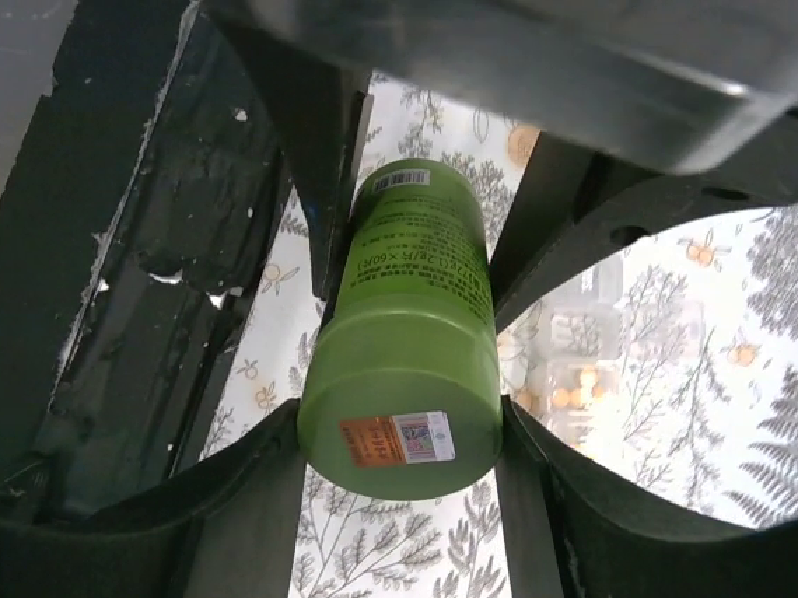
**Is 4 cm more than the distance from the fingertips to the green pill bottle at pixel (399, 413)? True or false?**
True

